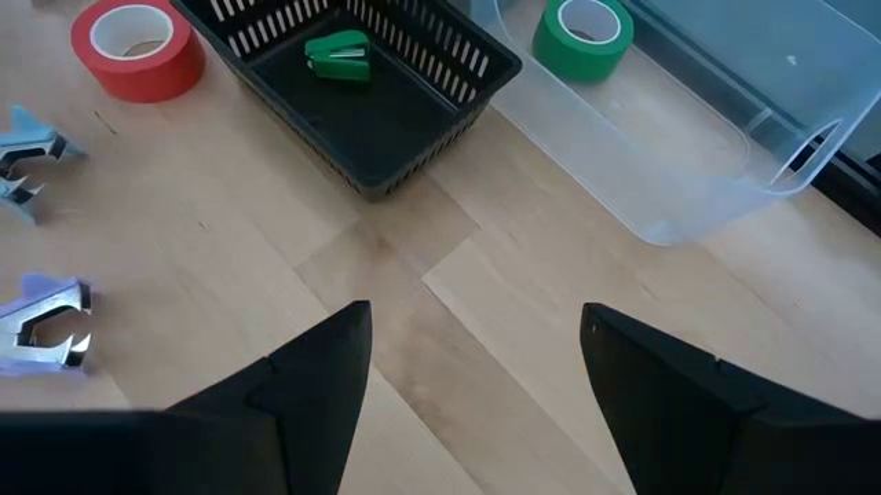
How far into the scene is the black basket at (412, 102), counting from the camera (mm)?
That's 285 millimetres.
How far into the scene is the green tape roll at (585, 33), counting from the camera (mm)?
That's 302 millimetres.
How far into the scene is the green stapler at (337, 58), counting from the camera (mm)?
That's 274 millimetres.
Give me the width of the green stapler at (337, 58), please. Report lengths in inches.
Maybe 1.4 inches.
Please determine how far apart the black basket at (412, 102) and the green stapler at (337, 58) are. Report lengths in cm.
It's about 5.2 centimetres.
